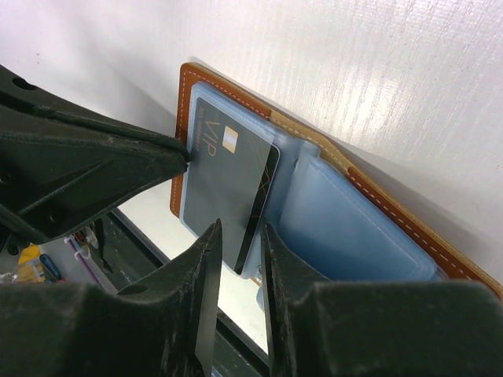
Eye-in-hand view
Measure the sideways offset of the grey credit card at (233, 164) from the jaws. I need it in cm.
0.3 centimeters left

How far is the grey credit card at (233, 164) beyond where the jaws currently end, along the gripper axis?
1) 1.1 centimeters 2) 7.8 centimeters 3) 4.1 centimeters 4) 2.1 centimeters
4) 2.1 centimeters

